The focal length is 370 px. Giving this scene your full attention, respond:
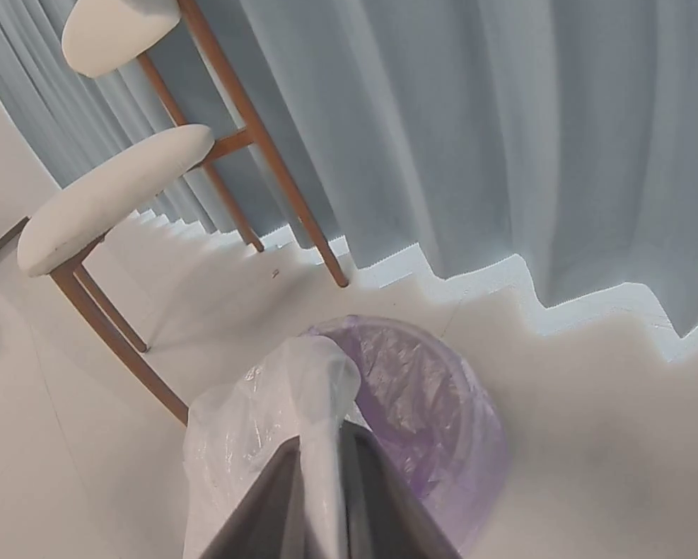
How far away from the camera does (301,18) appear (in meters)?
0.477

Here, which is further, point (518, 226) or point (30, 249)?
point (518, 226)

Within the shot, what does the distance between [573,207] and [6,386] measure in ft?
5.607

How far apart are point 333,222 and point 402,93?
350mm

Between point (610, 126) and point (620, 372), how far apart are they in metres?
0.359

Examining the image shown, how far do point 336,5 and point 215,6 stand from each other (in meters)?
0.197

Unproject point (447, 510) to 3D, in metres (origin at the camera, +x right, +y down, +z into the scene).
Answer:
(0.077, 0.179, 0.255)

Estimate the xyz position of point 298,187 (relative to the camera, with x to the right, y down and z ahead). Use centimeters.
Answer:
(-9.7, -17.6, 67.8)

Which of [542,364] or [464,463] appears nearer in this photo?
[464,463]

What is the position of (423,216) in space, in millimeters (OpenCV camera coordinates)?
(127, -105, 604)

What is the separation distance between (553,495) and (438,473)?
0.278 m

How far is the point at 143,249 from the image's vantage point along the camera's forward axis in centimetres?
137.9

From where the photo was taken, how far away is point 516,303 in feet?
2.123

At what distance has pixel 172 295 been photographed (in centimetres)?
104.2

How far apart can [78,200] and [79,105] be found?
113.8 cm

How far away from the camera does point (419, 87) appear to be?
449 millimetres

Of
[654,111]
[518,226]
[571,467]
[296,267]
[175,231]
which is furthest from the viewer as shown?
[175,231]

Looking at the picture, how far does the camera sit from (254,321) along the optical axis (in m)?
0.844

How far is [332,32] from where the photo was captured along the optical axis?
19.72 inches

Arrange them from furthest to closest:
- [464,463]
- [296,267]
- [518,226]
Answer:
1. [296,267]
2. [518,226]
3. [464,463]

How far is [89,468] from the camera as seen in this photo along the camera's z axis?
2.137 ft

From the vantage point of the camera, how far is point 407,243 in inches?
31.24

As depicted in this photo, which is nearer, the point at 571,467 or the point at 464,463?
the point at 464,463
